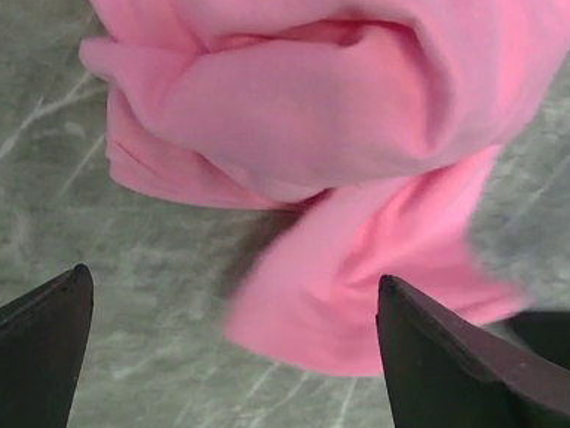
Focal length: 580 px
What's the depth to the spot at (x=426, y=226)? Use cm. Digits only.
29.5
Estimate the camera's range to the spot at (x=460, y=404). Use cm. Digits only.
9.1
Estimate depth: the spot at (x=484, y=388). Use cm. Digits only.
8.2
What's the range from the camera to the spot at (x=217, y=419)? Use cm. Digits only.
35.3
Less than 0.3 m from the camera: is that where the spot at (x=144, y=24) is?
Yes.
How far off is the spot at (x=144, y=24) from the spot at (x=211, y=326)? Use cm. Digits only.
17.2
